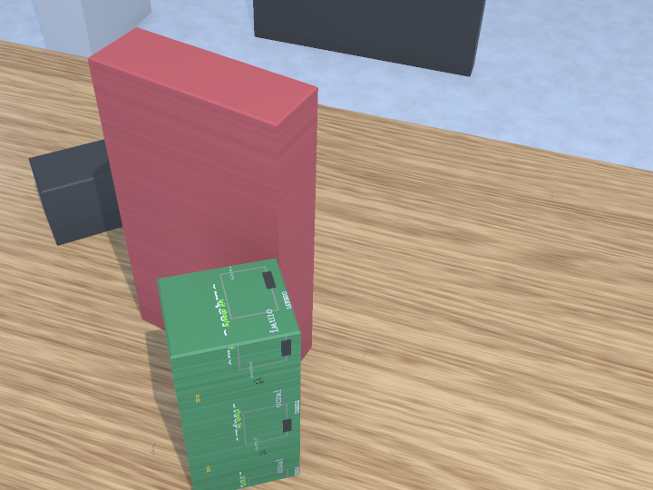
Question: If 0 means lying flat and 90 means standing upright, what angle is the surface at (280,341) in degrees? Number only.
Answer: 89

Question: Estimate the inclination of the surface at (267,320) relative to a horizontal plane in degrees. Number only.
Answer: 0

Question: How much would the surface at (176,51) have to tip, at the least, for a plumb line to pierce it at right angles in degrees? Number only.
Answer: 0

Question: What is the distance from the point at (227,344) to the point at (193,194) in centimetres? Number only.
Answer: 8.1

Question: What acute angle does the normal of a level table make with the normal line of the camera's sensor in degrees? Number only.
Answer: 46

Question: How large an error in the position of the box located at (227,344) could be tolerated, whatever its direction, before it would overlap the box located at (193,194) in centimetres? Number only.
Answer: 0.9

